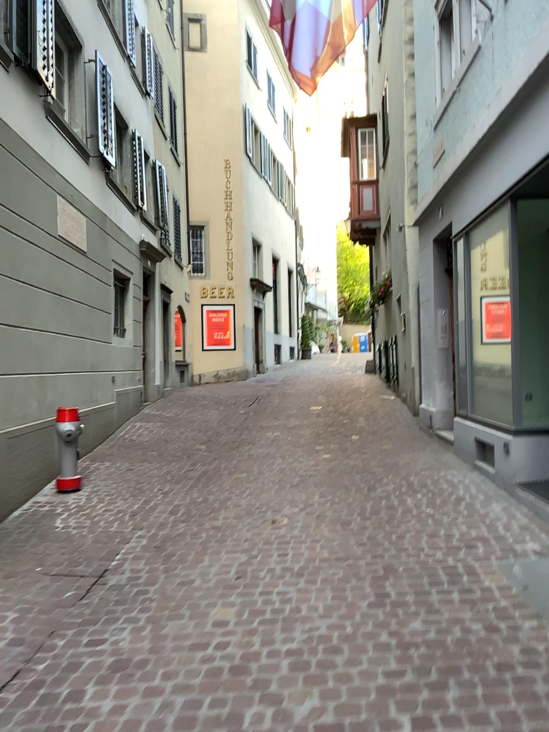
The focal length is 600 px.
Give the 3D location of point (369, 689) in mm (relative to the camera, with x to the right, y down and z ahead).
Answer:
(362, 1254, 2285)

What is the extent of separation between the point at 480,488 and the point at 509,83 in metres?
3.06

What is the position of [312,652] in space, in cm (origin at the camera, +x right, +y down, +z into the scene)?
(16, 126, 260)

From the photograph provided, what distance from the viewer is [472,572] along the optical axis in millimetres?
3281

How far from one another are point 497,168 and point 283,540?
336cm

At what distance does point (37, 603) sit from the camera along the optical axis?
3309 millimetres

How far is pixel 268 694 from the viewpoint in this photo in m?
2.32

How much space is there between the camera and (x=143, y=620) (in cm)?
303

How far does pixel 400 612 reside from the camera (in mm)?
2873

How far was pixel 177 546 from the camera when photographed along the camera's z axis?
159 inches

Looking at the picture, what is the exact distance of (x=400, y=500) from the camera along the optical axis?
4688 mm

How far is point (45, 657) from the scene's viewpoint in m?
2.77

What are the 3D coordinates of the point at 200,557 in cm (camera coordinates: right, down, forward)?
(-46, 126, 380)

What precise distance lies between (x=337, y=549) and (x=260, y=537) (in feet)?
1.92

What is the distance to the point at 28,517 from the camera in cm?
472

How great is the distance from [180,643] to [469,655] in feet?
4.17
